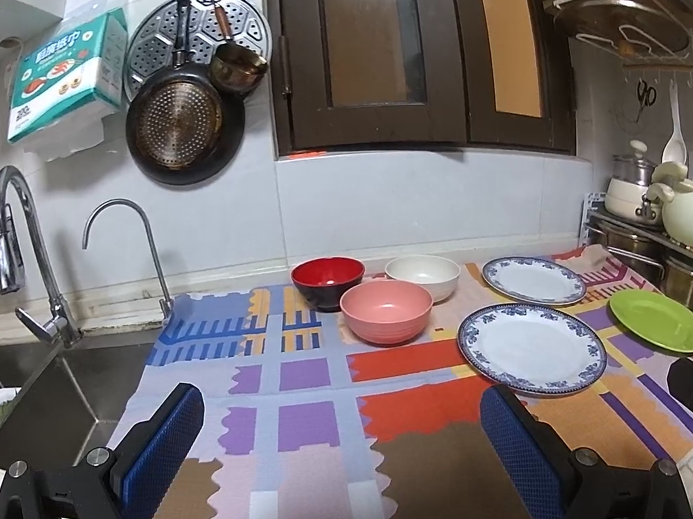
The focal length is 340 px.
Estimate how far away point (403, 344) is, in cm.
44.9
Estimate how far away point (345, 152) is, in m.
0.589
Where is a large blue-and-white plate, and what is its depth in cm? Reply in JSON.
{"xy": [526, 347], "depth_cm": 40.6}
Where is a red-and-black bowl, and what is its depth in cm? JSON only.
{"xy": [335, 270], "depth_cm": 59.0}
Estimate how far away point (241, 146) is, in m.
0.534
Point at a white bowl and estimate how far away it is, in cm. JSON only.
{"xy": [432, 272], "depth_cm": 59.5}
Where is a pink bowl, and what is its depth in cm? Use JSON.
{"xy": [387, 312], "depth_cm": 49.7}
